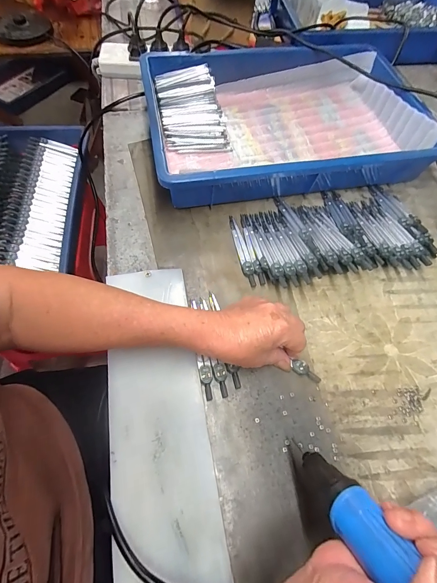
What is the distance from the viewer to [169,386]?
32.8cm

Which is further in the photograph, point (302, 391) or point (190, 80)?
point (190, 80)

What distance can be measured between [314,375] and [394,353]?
0.107 metres

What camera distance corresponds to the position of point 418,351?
0.382 m

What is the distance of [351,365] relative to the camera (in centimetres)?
37.0

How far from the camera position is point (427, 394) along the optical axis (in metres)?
0.364

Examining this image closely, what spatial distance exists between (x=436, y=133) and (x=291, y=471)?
0.475 m

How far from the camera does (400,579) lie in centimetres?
19.4

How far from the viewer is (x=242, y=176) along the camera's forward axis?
0.372 m

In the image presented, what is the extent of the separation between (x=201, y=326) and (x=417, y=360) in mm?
265

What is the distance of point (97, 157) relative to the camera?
1165 mm

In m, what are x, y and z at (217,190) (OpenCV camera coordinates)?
(-0.002, -0.135, 0.389)

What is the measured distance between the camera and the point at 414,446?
1.124 ft

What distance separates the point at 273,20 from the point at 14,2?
2.354 ft

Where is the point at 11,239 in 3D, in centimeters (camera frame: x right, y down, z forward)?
(-35.4, -9.2, 50.8)

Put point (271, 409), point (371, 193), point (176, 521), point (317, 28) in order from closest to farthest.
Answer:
point (176, 521) < point (271, 409) < point (371, 193) < point (317, 28)

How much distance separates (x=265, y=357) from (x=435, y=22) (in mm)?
752

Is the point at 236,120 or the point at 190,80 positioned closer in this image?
the point at 190,80

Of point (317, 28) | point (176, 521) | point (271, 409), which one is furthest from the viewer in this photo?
point (317, 28)

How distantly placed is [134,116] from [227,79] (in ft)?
0.586

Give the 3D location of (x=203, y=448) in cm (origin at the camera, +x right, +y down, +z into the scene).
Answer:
(-1.5, 14.7, 31.7)

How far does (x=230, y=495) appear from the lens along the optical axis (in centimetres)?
31.1
